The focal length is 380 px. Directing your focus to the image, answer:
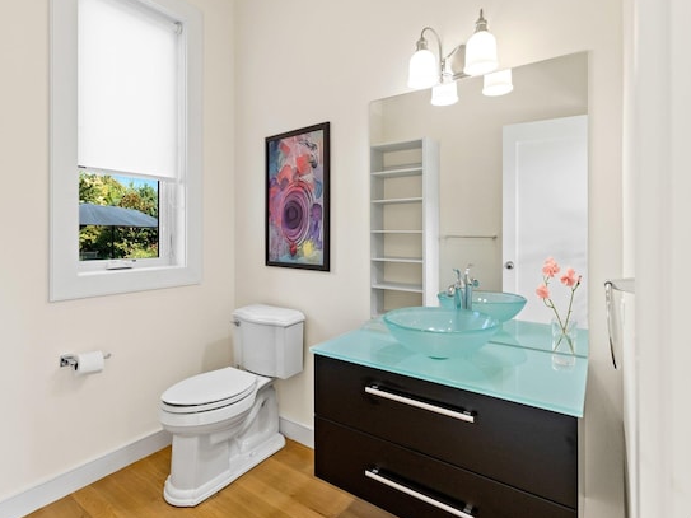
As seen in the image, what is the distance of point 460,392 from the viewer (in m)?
1.22

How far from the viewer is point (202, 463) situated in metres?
1.79

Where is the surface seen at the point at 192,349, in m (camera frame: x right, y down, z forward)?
(-0.94, 0.55, 2.32)

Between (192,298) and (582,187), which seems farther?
(192,298)

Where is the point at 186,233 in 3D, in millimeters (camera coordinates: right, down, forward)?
(-951, -152, 2253)

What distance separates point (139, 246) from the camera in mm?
2184

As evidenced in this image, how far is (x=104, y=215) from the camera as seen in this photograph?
6.61ft

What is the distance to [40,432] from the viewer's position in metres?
1.69

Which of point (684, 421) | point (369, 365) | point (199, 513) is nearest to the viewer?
point (684, 421)

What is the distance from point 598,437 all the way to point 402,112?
1.51 metres

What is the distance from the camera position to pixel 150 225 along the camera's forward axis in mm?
2230

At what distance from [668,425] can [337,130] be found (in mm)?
1918

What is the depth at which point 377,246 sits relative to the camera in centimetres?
190

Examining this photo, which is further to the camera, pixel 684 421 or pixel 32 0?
pixel 32 0

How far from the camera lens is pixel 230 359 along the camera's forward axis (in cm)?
258

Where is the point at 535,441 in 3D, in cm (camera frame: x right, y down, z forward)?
(53, 51, 111)

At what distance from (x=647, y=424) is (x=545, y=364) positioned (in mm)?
1168

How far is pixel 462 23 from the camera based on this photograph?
1627mm

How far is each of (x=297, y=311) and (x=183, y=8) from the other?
1.87m

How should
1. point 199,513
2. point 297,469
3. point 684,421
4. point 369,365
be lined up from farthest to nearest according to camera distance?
point 297,469 → point 199,513 → point 369,365 → point 684,421

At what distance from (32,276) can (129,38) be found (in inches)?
53.0

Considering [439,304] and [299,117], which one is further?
[299,117]

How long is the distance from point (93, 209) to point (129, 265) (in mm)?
345
